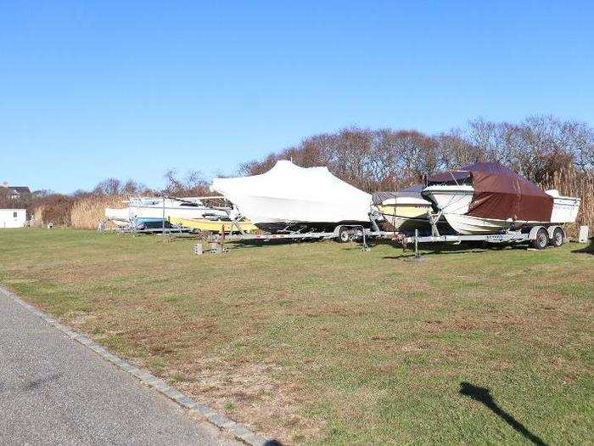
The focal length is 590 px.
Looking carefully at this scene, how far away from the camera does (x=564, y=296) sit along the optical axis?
31.0 feet

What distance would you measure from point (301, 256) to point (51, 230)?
36.5 m

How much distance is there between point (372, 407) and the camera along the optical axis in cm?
495

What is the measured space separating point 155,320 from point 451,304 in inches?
180

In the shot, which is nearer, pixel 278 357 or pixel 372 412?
pixel 372 412

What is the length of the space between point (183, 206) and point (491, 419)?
29.0 m

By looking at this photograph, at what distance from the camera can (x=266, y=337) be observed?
24.8ft

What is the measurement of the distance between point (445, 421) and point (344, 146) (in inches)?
1702

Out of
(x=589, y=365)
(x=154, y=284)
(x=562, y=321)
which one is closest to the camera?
(x=589, y=365)

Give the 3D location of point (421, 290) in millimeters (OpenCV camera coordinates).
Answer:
(2260, 1219, 10727)

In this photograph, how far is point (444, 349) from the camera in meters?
6.58

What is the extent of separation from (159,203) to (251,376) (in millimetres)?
29606

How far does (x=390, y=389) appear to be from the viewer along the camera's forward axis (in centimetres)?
536

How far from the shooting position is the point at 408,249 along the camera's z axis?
18.9 metres

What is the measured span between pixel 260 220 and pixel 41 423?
672 inches

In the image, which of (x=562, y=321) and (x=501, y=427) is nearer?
(x=501, y=427)

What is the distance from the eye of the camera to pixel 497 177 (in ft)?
56.4

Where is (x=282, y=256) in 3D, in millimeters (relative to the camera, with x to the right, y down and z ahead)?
(-457, 1044, 18156)

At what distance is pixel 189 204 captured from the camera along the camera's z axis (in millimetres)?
33094

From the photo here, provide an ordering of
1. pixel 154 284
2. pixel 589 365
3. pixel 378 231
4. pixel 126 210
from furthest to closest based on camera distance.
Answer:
1. pixel 126 210
2. pixel 378 231
3. pixel 154 284
4. pixel 589 365

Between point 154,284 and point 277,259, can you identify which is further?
point 277,259

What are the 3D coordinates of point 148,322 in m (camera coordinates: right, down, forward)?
(-2.22, 1.48, 8.81)

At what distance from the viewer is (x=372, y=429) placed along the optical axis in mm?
4500
